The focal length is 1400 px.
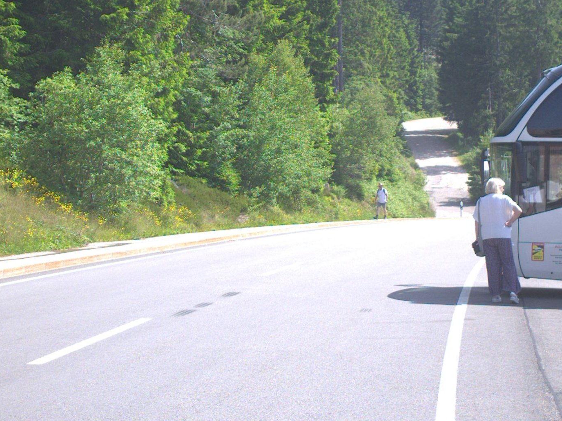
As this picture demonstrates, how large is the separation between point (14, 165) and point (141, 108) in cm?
372

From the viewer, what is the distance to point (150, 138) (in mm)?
38939

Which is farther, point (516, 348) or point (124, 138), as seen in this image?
point (124, 138)

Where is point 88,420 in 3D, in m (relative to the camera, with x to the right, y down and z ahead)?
(-1.23, 1.34, 8.93)

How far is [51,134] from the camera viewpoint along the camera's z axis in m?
38.7

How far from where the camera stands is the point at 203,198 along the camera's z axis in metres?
50.4

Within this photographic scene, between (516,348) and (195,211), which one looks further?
(195,211)

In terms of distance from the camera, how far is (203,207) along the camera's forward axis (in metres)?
49.6

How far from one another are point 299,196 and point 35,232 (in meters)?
33.0

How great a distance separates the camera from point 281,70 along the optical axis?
64500mm

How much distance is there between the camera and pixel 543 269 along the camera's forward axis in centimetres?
1959

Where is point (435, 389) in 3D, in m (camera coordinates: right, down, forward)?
(1.18, 1.35, 10.68)

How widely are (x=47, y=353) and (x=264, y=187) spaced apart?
45.7 meters

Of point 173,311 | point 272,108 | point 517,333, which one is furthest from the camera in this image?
point 272,108

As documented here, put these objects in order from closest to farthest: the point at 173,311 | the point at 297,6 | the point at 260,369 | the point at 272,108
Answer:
the point at 260,369
the point at 173,311
the point at 272,108
the point at 297,6

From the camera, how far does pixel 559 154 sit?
71.6 ft

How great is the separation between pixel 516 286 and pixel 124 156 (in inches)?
829

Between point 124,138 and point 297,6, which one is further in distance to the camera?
point 297,6

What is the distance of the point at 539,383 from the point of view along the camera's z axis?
36.3ft

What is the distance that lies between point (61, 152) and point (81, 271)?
16392 millimetres

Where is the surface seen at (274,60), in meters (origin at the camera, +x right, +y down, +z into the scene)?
(-0.32, -6.83, 64.37)

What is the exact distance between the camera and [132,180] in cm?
3957

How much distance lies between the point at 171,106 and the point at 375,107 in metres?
33.2
